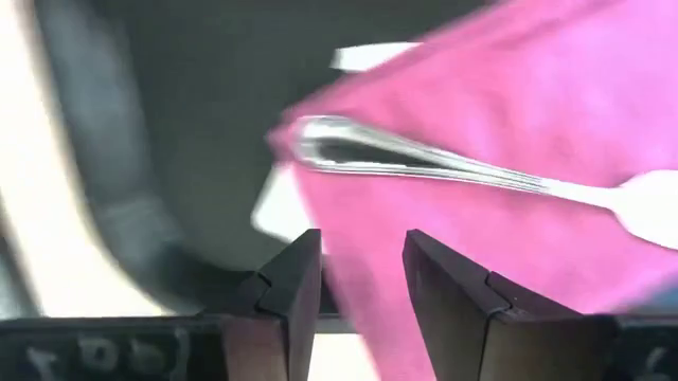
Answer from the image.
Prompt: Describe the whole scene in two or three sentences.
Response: A shiny silver utensil lies across a bright pink, cloth-like surface, with a dark, blurry surface to the left and some white patches showing at the pink edge. Two dark gripper fingers reach in from the bottom of the view.

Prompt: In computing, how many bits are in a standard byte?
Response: A standard byte has eight bits.

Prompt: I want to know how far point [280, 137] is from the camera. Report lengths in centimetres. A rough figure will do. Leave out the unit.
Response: 14

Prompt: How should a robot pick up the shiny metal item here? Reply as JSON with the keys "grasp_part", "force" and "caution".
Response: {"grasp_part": "the narrow middle section", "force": "gentle but firm", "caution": "smooth metal can slip, and the fingers should avoid pinching the pink material underneath"}

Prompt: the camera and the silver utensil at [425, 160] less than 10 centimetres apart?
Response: No

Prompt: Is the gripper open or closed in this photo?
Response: The gripper is open, with a gap between its two fingers.

